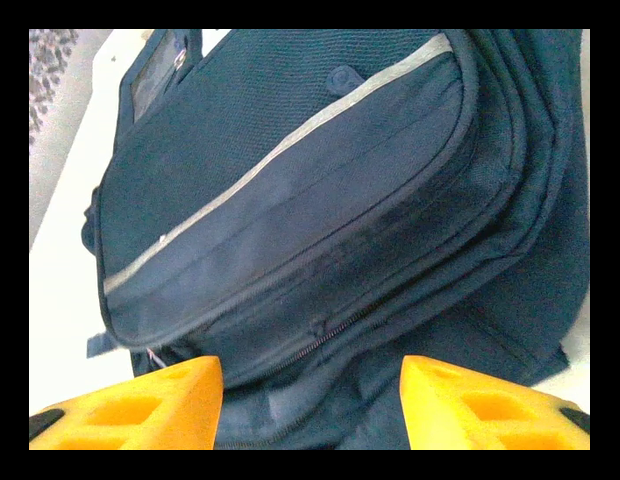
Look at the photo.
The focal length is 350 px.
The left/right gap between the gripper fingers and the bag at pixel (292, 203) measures 0.8 centimeters to the left.
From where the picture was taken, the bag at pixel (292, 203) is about 15.0 centimeters away.
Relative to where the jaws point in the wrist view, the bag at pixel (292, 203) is 2.3 centimeters up.
